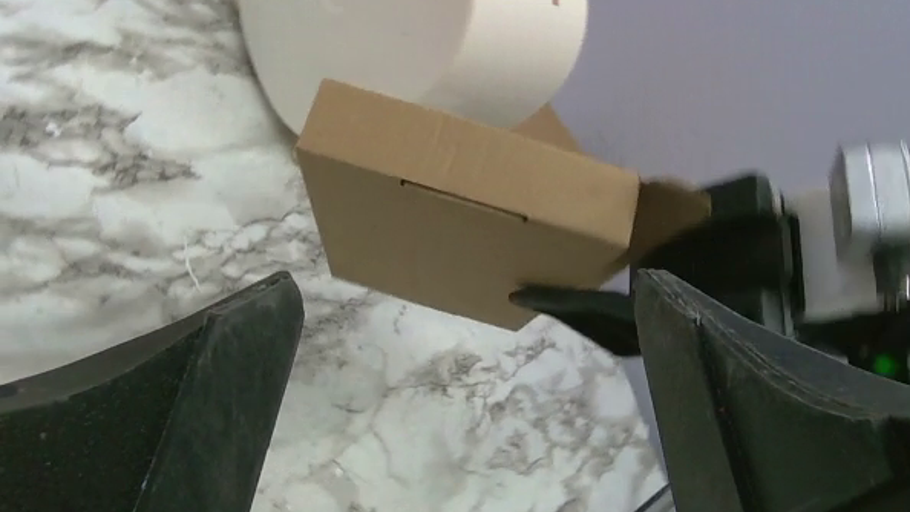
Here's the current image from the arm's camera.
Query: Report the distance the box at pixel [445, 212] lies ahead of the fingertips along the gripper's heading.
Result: 0.072 m.
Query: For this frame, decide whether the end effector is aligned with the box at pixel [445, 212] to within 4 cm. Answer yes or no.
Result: no
